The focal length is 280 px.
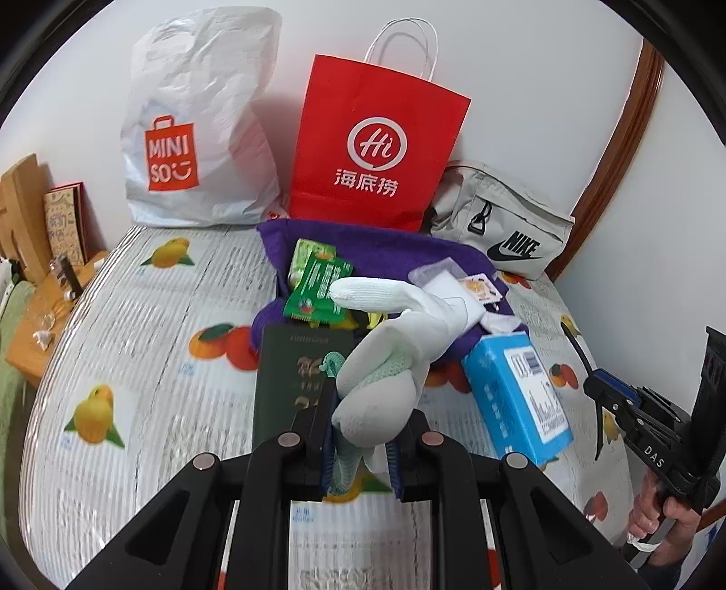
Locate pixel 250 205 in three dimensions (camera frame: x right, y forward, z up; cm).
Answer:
(-15.7, 36.2, 15.9)

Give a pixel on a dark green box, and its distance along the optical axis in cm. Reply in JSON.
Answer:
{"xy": [300, 381], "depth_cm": 19.7}

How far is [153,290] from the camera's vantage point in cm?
27.6

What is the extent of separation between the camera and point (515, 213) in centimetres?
43.1

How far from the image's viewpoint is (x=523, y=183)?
519 millimetres

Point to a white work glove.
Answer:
(386, 363)

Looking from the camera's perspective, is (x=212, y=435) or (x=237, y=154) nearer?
(x=212, y=435)

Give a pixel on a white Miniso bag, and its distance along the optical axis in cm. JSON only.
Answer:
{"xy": [200, 136], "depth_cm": 23.6}

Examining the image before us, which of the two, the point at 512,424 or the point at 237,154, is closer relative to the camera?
the point at 512,424

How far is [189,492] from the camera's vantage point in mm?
50

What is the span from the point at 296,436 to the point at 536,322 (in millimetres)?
516

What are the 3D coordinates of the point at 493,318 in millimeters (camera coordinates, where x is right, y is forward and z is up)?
(188, 356, -5)

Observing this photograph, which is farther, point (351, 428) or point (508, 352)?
point (508, 352)

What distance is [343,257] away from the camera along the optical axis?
0.395m

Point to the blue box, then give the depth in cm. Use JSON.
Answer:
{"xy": [517, 390], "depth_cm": 25.0}

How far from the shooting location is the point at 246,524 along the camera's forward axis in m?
0.043

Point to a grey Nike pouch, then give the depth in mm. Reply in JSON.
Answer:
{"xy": [504, 227], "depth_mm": 442}

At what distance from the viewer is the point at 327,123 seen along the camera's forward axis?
0.319 metres

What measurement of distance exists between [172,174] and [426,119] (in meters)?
0.352

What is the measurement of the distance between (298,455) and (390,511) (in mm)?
190

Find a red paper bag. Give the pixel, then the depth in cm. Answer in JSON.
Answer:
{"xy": [377, 145], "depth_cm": 34.7}

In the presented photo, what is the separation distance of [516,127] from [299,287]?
1.822 feet

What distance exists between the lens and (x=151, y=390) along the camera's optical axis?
205mm
